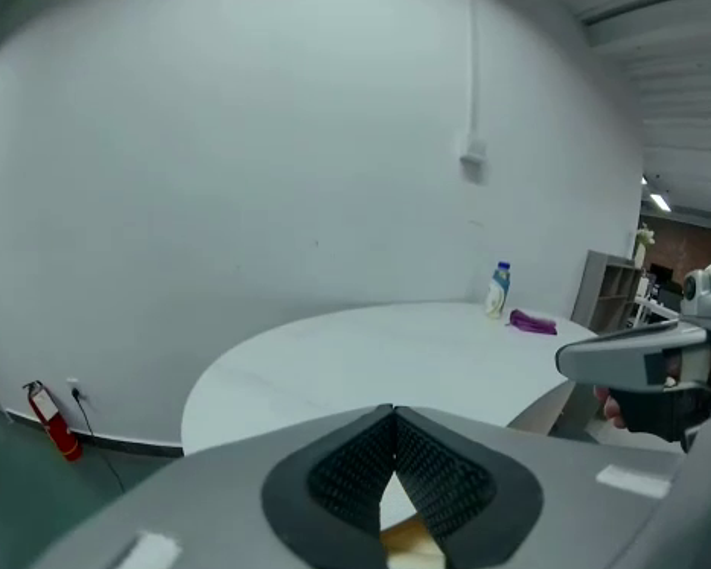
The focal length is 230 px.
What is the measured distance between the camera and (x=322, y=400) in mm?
378

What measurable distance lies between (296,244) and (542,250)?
112.5 cm

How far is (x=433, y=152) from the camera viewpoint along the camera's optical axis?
2.321 feet

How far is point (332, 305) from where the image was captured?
78.7 cm

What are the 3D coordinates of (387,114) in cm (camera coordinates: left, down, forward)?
(-8.7, -55.2, 64.8)

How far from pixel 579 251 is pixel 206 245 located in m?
1.801

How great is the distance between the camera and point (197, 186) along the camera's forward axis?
61.1cm

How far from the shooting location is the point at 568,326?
638 millimetres

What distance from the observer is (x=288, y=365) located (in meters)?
0.475

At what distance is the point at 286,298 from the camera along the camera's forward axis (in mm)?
754

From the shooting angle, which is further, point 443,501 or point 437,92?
point 437,92

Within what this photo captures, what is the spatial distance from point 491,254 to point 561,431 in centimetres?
120.1

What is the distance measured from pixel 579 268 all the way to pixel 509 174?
2.779 ft

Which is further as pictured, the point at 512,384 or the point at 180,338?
the point at 180,338

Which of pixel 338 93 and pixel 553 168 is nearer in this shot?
pixel 338 93

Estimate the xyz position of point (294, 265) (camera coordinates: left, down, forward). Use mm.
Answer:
(194, -61, 731)

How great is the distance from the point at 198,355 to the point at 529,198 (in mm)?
1482

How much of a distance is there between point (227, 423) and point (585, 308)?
1.796 metres

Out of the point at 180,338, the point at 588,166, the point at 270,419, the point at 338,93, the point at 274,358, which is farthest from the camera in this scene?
the point at 588,166

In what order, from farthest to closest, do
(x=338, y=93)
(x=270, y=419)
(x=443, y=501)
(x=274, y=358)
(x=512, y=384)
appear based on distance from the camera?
(x=338, y=93) > (x=274, y=358) > (x=512, y=384) > (x=270, y=419) > (x=443, y=501)

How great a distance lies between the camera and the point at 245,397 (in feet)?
1.241

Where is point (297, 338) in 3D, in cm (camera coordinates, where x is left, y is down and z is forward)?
(15.3, 14.0, 59.0)

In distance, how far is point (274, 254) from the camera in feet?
2.334
